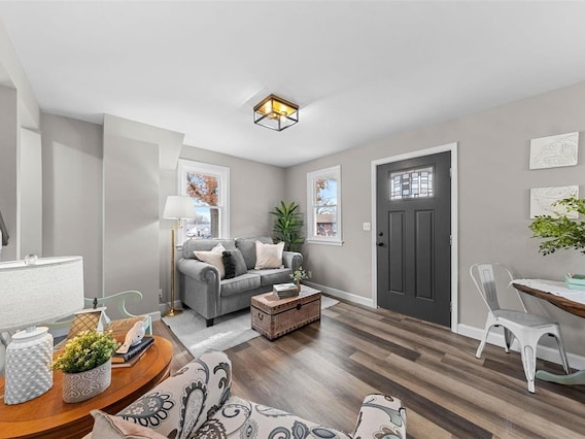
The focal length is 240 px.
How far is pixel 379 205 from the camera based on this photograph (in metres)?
3.35

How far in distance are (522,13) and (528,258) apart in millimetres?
1970

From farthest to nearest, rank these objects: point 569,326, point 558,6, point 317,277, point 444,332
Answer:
1. point 317,277
2. point 444,332
3. point 569,326
4. point 558,6

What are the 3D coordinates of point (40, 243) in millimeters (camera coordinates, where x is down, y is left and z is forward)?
(258, 2645, 2610)

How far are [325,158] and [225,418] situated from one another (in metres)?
3.74

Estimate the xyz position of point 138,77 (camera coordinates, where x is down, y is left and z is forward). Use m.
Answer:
(-1.16, 1.25, 1.99)

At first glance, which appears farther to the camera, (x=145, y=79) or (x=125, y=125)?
(x=125, y=125)

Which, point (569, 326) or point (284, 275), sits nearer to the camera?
point (569, 326)

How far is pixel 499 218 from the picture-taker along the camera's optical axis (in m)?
2.31

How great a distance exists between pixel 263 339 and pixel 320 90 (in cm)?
252

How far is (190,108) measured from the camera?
2.48m

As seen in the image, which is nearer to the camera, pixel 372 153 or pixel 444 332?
pixel 444 332

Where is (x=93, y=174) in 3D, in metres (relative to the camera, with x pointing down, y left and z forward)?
(-0.53, 2.35, 2.90)

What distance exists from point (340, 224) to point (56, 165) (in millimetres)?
3640

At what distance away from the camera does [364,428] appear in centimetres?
79

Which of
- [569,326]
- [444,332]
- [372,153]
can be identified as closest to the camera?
[569,326]

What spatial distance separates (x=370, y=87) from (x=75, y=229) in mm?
3480

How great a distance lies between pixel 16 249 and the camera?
5.96 feet

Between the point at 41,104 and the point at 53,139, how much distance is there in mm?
378

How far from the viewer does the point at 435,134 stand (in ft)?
9.07

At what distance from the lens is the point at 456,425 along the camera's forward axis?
55.8 inches

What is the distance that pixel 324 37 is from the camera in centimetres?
152

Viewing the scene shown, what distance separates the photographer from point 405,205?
3.05 m
